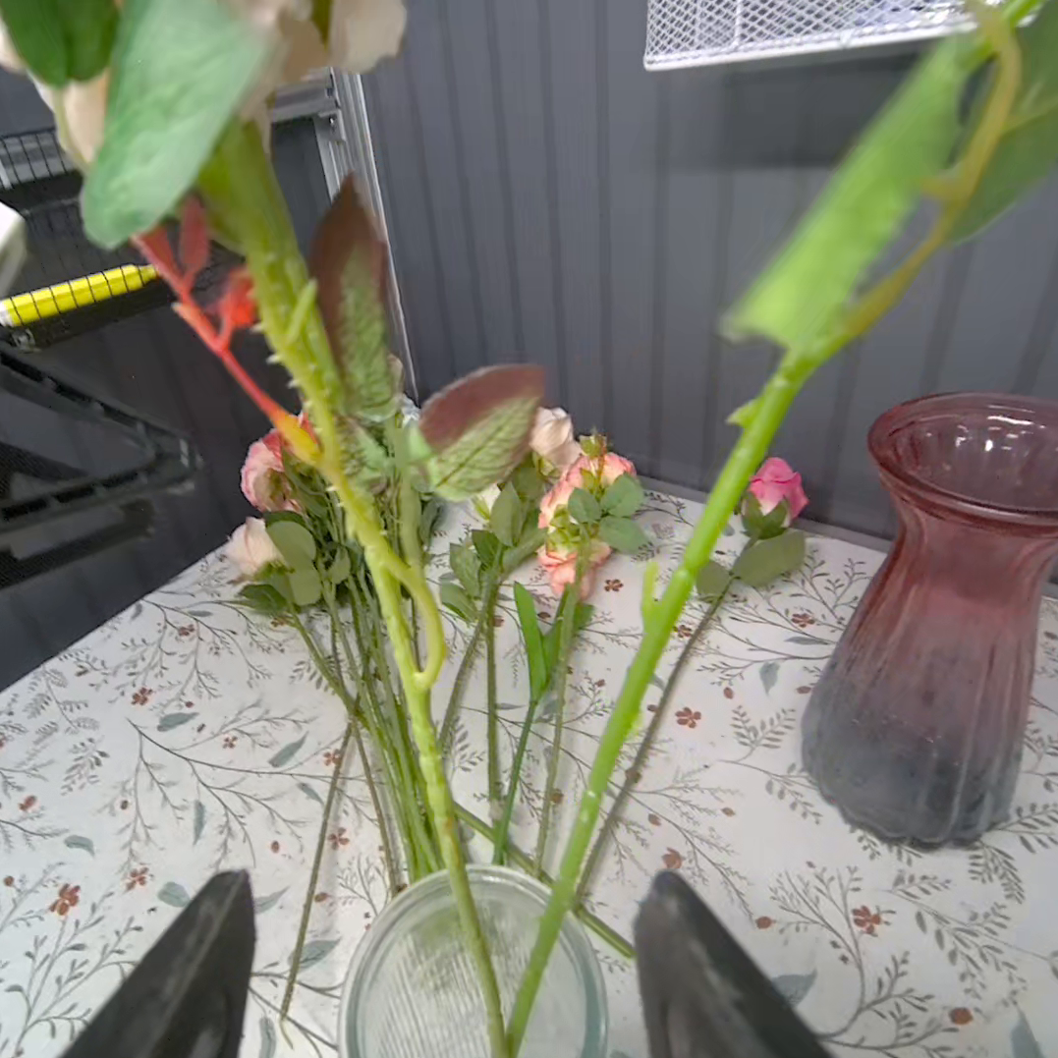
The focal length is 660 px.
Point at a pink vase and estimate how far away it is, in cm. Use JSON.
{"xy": [1008, 474], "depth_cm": 30.8}
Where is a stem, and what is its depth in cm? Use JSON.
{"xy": [707, 617], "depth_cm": 51.5}
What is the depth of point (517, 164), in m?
0.657
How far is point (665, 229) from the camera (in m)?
0.592
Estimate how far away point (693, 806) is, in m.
0.407
